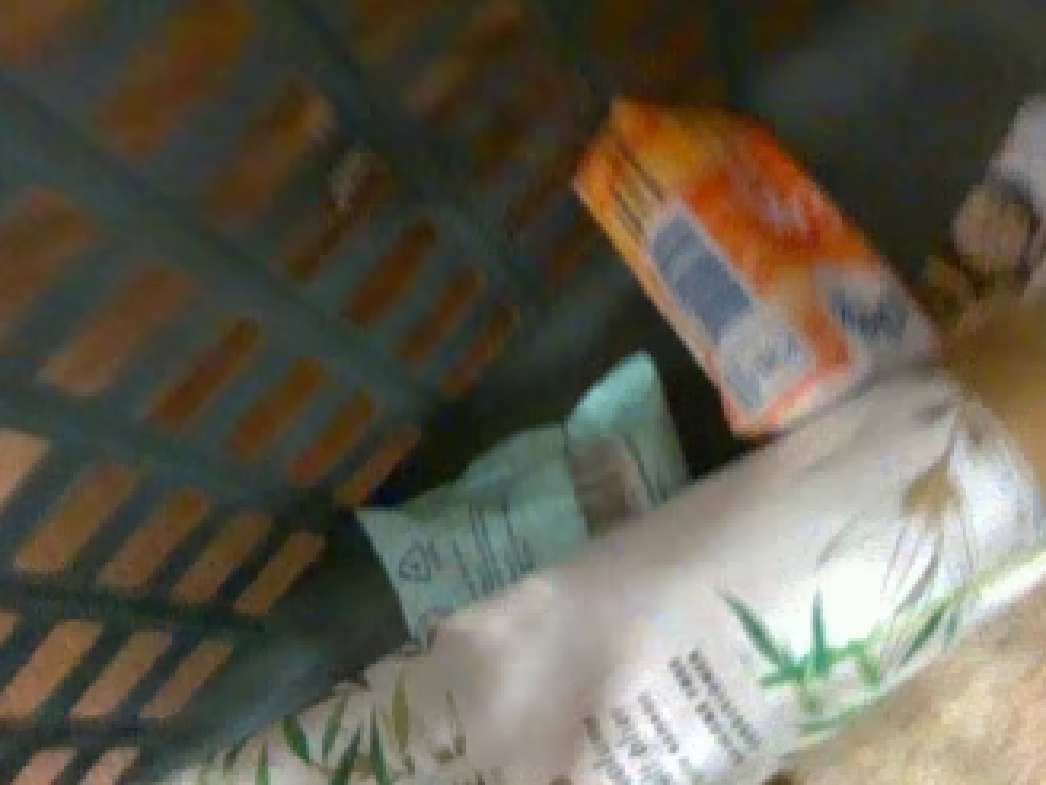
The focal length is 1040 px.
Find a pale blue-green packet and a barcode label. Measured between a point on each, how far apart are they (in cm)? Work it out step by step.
Pale blue-green packet: pixel (569, 477), depth ≈ 23.9 cm
Barcode label: pixel (706, 285), depth ≈ 21.1 cm
Gap across the image ≈ 4.7 cm
Depth gap = 23.9 − 21.1 = 2.8 cm
Total distance = √(gap across the image² + depth gap²) = √(4.7² + 2.8²) = 5.5 cm
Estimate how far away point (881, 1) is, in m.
0.250
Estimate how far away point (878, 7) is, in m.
0.251
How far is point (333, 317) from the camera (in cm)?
19.8
